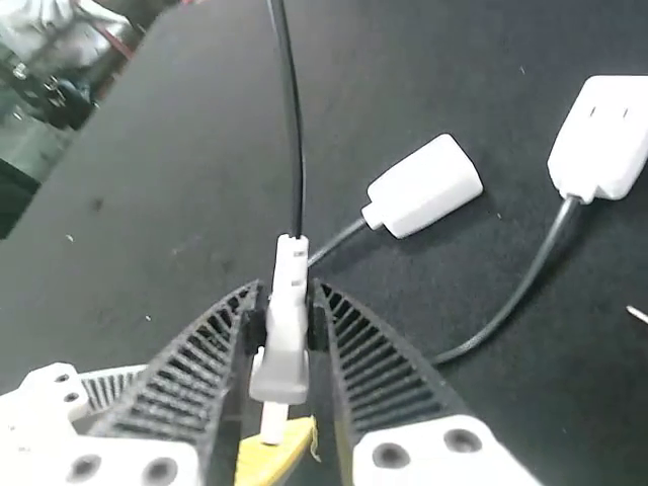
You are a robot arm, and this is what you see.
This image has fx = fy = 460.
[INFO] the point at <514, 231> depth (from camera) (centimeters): 21.9
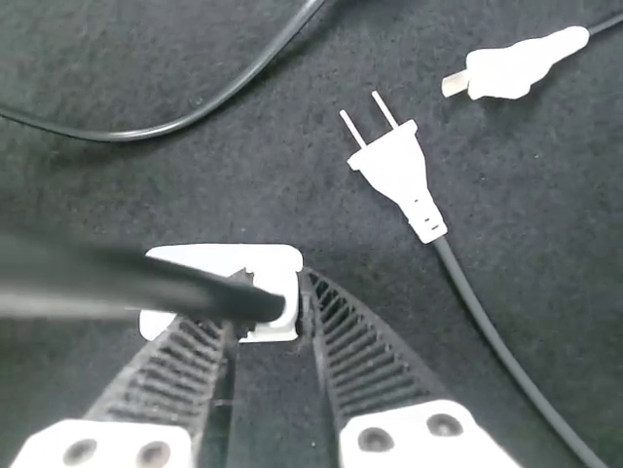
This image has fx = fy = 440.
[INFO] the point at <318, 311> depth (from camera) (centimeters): 11.4
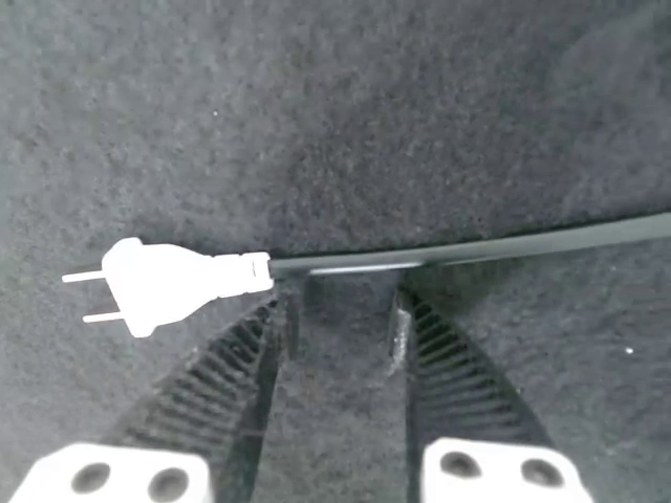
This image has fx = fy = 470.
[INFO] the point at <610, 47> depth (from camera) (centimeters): 10.6
